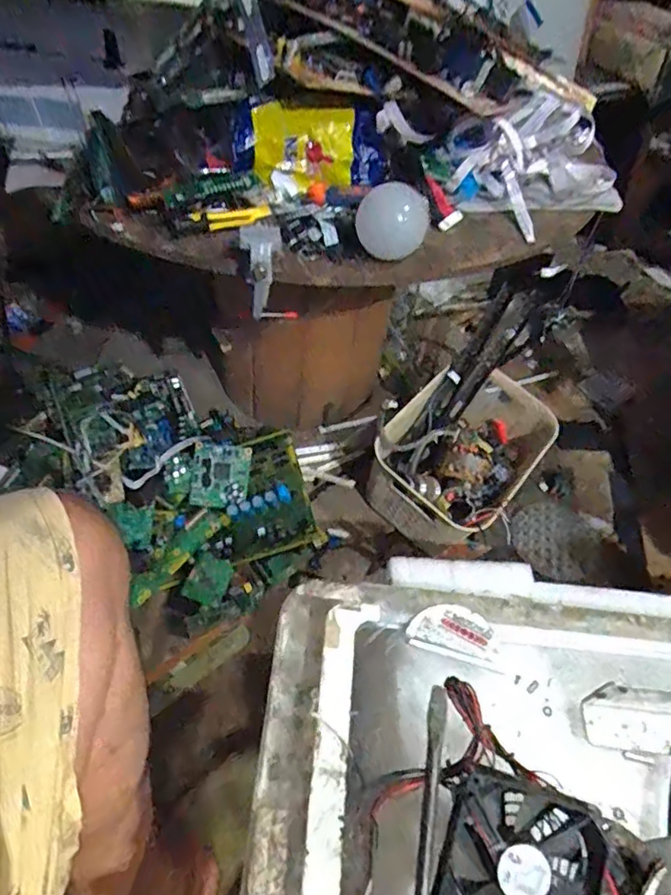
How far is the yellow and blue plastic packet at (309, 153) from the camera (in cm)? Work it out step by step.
Edges: (232, 145), (386, 158)
True span ≈ 15.3 cm
Span in the image = √((386 − 232)² + (158 − 145)²) = 155 px
Focal length ≈ 570 px
Distance = focal length × true span ÷ span in the image = 570 × 15.3 ÷ 155 = 56.3 cm
